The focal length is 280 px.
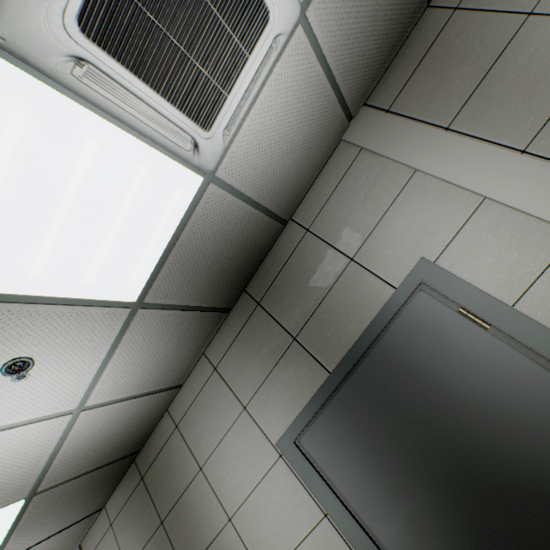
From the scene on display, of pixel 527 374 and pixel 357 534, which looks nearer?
pixel 527 374

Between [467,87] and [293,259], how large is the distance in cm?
175

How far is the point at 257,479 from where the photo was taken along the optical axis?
7.65 ft

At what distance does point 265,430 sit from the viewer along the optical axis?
236 cm

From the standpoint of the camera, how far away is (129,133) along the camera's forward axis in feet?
4.25

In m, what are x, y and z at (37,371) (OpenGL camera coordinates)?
(-1.44, -0.59, -1.67)

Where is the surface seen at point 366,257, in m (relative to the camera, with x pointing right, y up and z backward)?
(0.71, 0.14, -2.12)

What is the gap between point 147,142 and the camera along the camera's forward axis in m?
1.37

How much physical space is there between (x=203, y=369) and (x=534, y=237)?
9.30ft

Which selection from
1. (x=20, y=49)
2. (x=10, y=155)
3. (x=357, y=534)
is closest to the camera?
(x=20, y=49)

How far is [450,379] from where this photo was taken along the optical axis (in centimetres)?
172

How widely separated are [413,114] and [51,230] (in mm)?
2467

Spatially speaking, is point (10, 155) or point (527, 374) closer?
point (10, 155)

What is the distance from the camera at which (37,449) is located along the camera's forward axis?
2041 millimetres

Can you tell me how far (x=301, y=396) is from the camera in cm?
223

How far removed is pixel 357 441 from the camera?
1.95 m

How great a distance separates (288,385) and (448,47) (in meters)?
2.87

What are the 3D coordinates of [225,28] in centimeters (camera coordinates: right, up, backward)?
(-22, 112, -125)

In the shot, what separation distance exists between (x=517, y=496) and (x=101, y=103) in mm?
2805

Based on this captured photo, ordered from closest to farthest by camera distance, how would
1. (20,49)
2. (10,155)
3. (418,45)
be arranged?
(20,49) < (10,155) < (418,45)

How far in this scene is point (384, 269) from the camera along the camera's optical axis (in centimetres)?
204

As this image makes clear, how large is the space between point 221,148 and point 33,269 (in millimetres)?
1143

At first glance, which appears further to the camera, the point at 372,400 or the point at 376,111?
the point at 376,111
